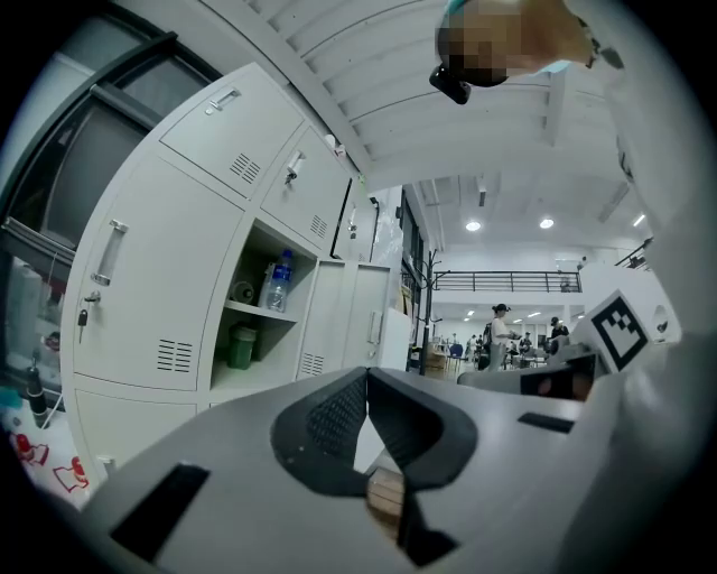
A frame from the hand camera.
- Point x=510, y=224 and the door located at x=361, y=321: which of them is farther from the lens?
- Point x=510, y=224 is deeper.
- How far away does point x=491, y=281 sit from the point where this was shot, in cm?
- Roughly 524.6 cm.
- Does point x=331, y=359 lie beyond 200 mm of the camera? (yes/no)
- yes
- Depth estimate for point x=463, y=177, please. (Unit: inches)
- The camera is 151.7 in from point x=463, y=177.
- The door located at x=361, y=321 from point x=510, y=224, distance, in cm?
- I get 704.9 cm.
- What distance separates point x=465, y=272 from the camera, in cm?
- Approximately 564.2 cm.
